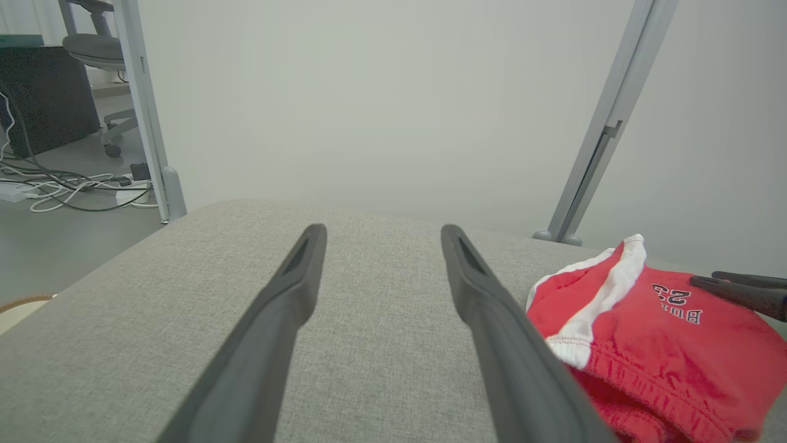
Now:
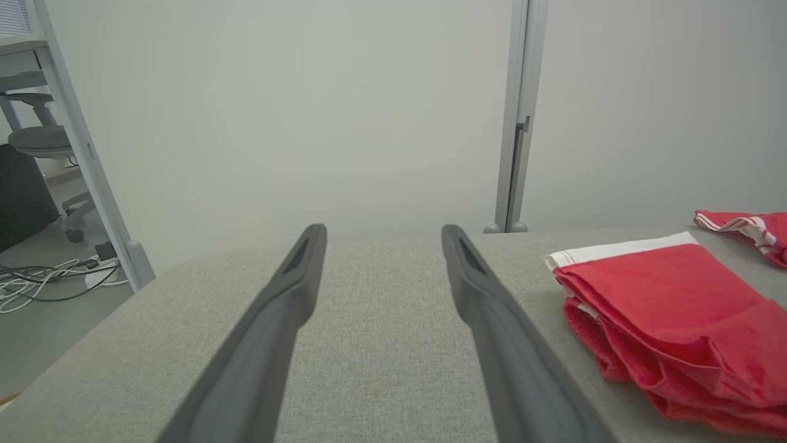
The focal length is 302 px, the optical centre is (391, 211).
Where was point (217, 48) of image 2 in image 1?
out of view
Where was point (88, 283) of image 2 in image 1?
[119, 199]
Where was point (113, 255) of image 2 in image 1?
[147, 177]
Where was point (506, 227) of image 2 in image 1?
[559, 237]
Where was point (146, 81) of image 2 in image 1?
[213, 0]
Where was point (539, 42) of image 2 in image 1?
[658, 39]
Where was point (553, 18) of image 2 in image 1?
[682, 14]
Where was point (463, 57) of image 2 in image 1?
[567, 38]
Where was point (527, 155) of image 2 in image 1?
[606, 164]
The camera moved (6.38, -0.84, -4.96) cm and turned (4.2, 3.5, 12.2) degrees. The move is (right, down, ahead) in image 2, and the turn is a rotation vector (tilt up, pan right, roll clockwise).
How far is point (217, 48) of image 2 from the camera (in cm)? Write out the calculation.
In image 1: out of view, so can't triangulate
Estimated depth ≈ 62.3 cm
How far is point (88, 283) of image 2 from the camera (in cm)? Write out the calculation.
In image 1: (119, 199)
Lens distortion: too large to triangulate
Estimated depth ≈ 106.6 cm
